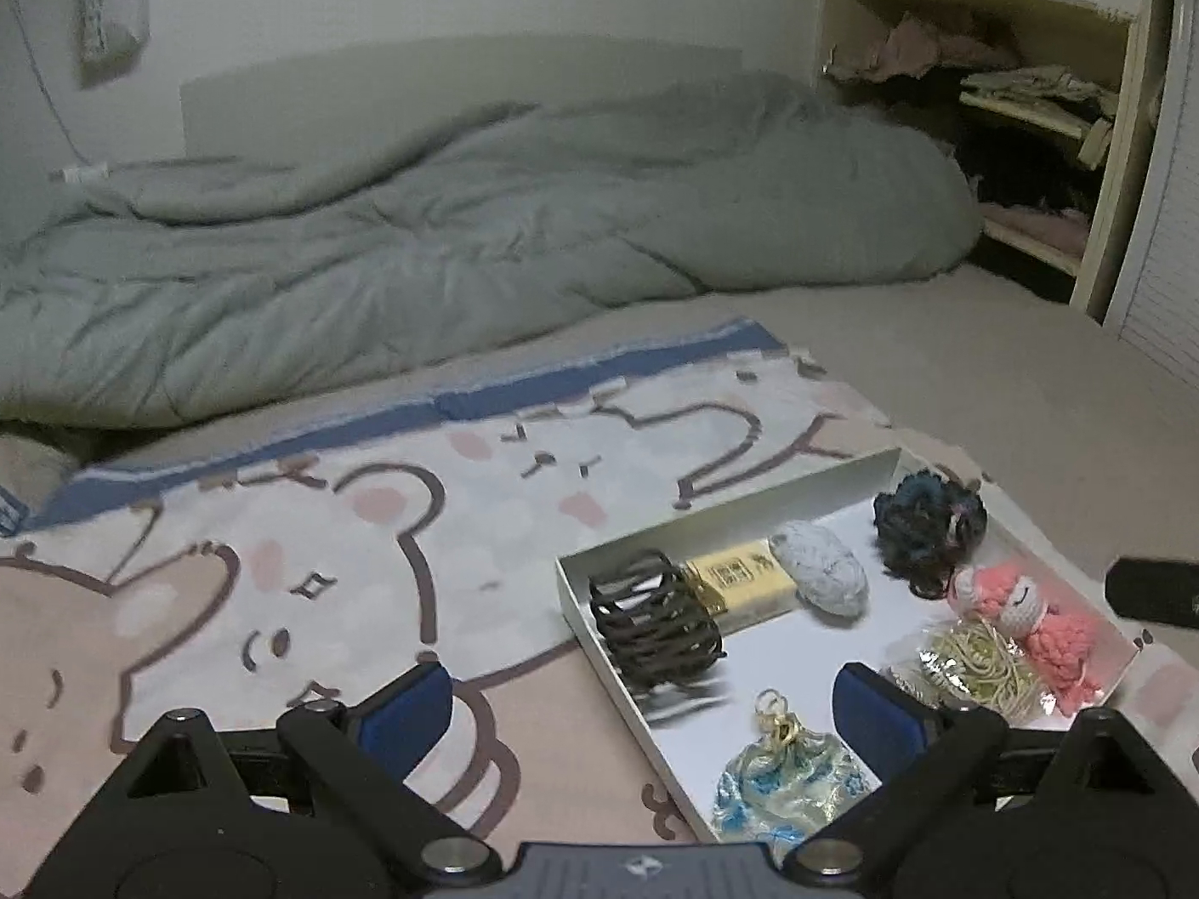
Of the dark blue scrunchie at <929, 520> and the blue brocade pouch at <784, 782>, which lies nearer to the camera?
blue brocade pouch
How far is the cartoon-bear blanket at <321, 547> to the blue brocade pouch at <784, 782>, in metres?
0.375
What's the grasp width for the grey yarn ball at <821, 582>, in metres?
0.047
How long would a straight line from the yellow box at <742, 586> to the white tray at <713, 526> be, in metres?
0.057
